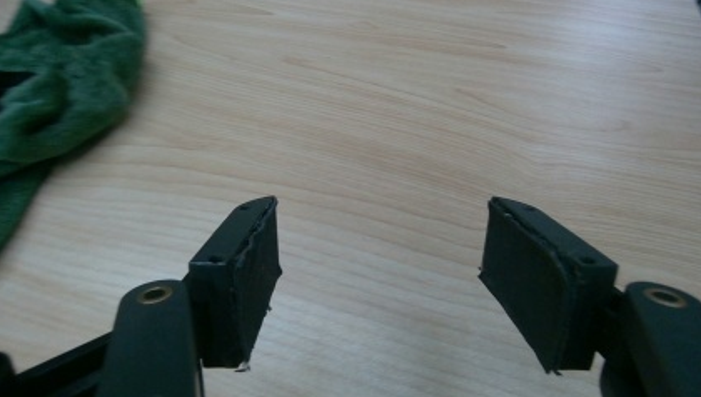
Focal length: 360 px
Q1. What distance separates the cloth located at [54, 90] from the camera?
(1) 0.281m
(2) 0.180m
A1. 2

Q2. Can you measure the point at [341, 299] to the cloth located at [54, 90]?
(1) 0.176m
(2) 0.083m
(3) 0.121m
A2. 1

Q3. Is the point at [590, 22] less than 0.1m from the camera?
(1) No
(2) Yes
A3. 1

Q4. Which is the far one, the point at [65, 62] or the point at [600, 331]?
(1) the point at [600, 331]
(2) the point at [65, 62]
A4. 2

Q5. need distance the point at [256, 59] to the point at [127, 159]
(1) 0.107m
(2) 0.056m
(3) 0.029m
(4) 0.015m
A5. 1

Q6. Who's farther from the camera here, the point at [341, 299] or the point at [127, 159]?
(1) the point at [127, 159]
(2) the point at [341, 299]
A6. 1

